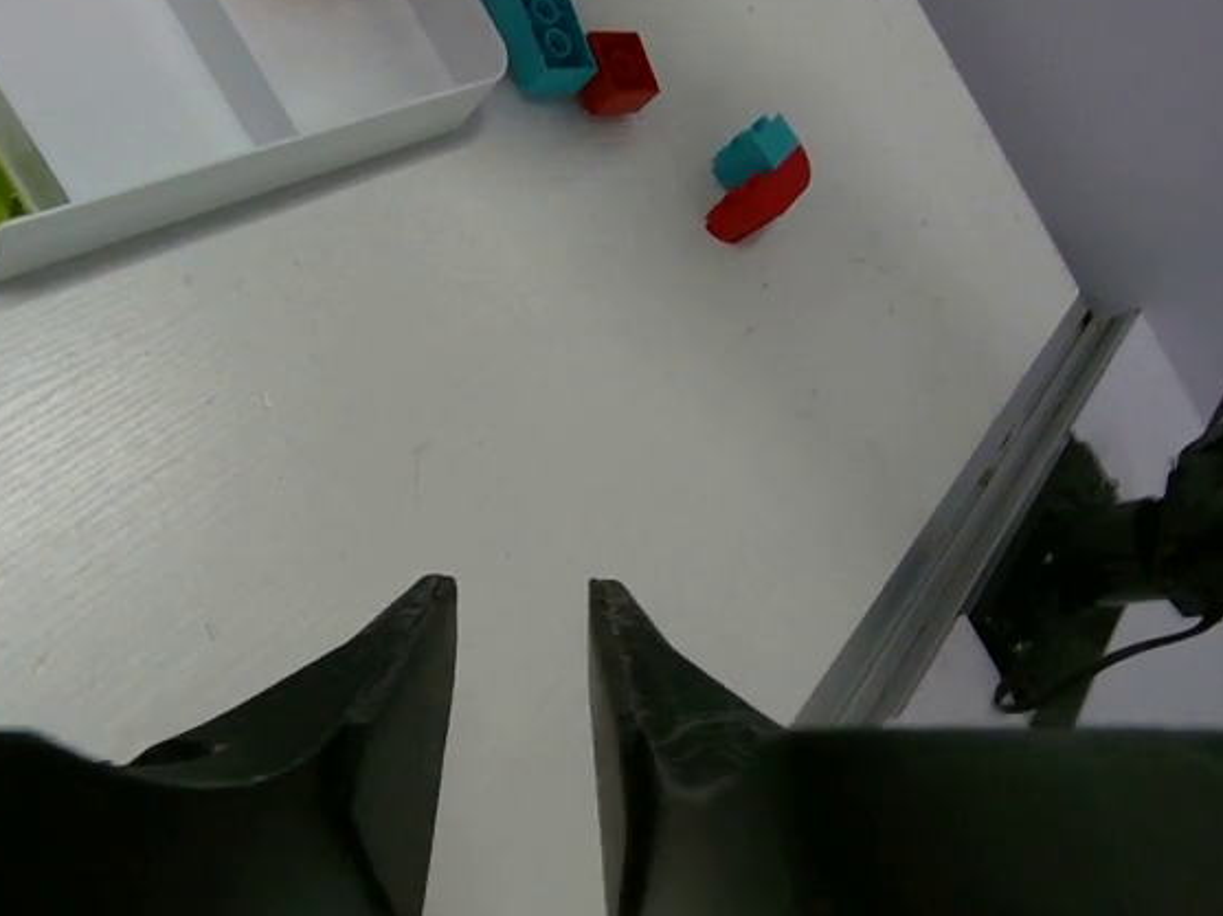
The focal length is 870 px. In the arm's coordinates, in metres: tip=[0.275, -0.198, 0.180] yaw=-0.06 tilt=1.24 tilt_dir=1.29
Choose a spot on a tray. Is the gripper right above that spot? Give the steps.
Tray: pixel (150, 97)
Spot straight below the gripper: (259, 672)
Offset right in the image ~ -0.061 m
Offset up in the image ~ 0.195 m
Image right, in the arm's axes = (cos(yaw), sin(yaw)) = (cos(-0.06), sin(-0.06)) = (0.998, -0.060)
Image up, in the arm's axes = (-sin(yaw), cos(yaw)) = (0.060, 0.998)
Move = offset right * image right + offset up * image up = -0.061 * (0.998, -0.060) + 0.195 * (0.060, 0.998) = (-0.049, 0.198) m
New position = tip + move = (0.275, -0.198) + (-0.049, 0.198) = (0.226, 0.000) m
Distance to move = sqrt((-0.049)**2 + 0.198**2) = 0.204 m
Lined up (within 0.02 m)? 0.204 >= 0.02, so no
